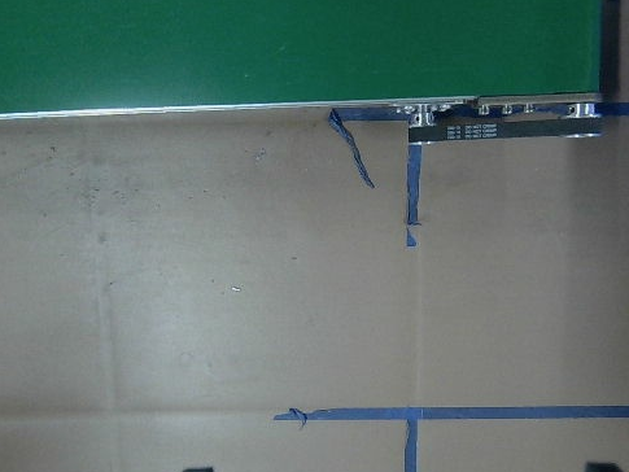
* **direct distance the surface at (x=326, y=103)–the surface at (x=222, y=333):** 0.208 metres
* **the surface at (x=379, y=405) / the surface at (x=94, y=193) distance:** 0.282 metres
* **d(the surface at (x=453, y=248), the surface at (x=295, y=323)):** 0.139 metres
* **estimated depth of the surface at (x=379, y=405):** 0.486 metres
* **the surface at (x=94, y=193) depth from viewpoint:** 0.483 metres
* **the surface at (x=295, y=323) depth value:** 0.483 metres
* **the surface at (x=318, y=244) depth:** 0.474 metres
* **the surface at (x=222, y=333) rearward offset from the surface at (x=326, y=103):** 0.100 metres
